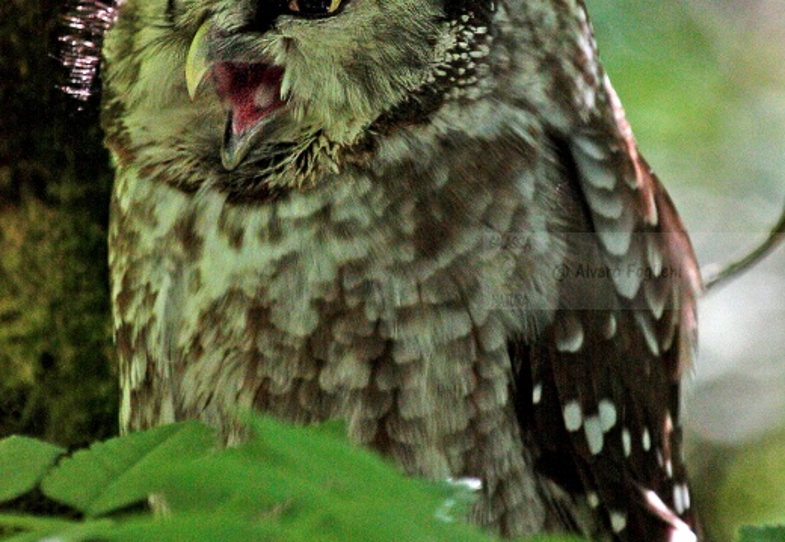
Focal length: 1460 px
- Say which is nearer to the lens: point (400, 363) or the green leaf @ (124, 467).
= green leaf @ (124, 467)
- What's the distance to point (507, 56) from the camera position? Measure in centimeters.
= 47.7
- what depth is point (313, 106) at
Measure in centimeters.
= 46.6
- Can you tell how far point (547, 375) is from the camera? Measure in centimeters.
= 47.7
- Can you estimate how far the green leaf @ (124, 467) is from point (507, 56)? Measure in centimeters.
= 21.2
